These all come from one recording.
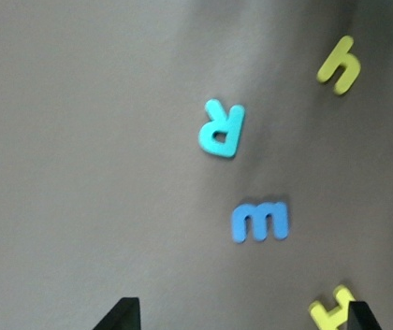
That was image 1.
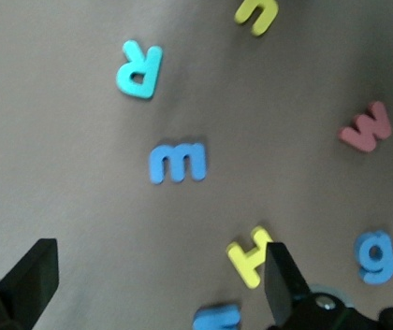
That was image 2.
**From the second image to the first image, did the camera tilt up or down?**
up

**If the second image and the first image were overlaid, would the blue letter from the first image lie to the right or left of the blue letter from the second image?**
right

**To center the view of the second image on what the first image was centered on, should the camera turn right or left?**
left

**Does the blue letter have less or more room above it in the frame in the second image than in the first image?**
less

